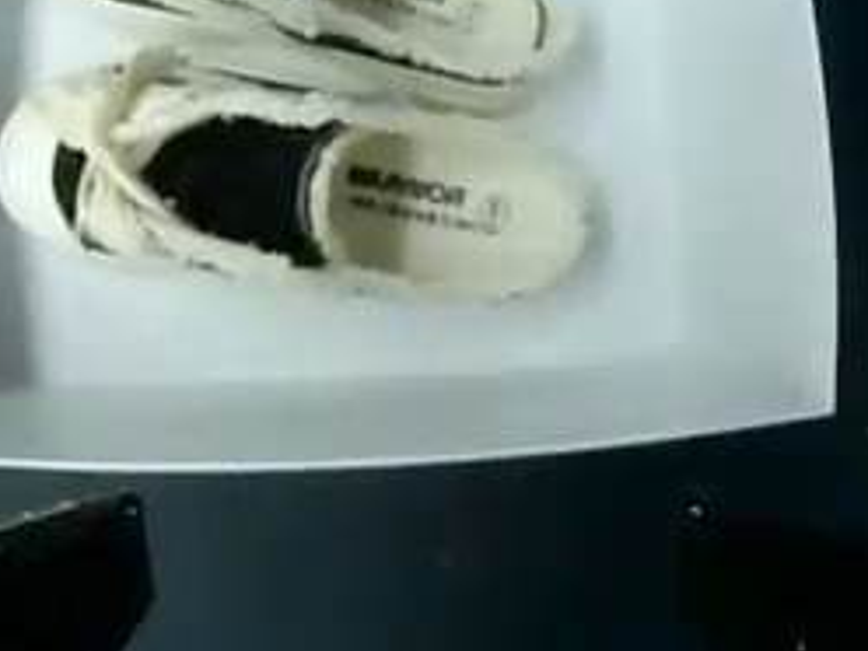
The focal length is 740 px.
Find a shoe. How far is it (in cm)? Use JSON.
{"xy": [152, 159], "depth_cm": 27.4}
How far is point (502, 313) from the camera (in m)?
0.34
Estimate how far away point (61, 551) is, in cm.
8.0
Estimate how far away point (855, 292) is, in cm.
34.6
